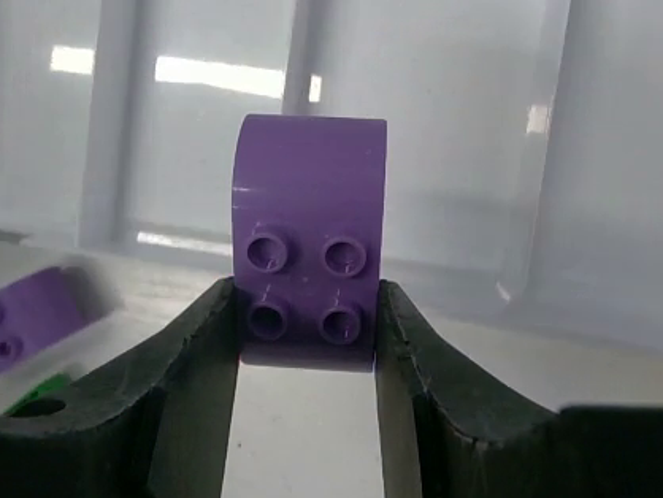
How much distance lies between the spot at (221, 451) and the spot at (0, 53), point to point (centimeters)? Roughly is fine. Roughly 25 cm in a straight line.
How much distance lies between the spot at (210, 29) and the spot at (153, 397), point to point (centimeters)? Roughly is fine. Roughly 23 cm in a straight line.
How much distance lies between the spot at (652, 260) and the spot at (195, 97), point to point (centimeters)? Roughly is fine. Roughly 21 cm in a straight line.
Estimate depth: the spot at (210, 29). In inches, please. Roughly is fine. It's roughly 11 in from the lens.
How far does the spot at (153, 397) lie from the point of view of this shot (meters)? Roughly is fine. I'd say 0.08 m.
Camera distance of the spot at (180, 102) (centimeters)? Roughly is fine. The spot at (180, 102) sits about 28 cm away.
